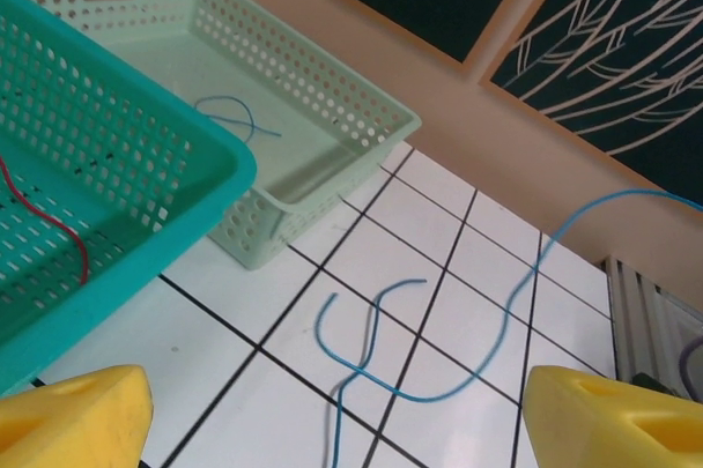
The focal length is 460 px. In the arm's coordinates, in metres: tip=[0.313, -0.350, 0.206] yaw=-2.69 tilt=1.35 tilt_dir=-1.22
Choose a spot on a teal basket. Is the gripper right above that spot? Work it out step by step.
Teal basket: pixel (103, 149)
Going straight down, the gripper lands: below the picture
Gap right in the picture ≈ -0.117 m
Gap up in the picture ≈ 0.227 m
Picture right, in the arm's axes = (cos(yaw), sin(yaw)) = (cos(-2.69), sin(-2.69)) = (-0.900, -0.436)
Picture up, in the arm's axes = (-sin(yaw), cos(yaw)) = (0.436, -0.900)
Move = gap right × picture right + gap up × picture up = -0.117 × (-0.900, -0.436) + 0.227 × (0.436, -0.900) = (0.204, -0.153) m
New position = tip + move = (0.313, -0.350) + (0.204, -0.153) = (0.517, -0.503) m
Distance to move = √(0.204² + (-0.153)²) = 0.255 m
Lined up (within 0.02 m)? 0.255 ≥ 0.02, so no
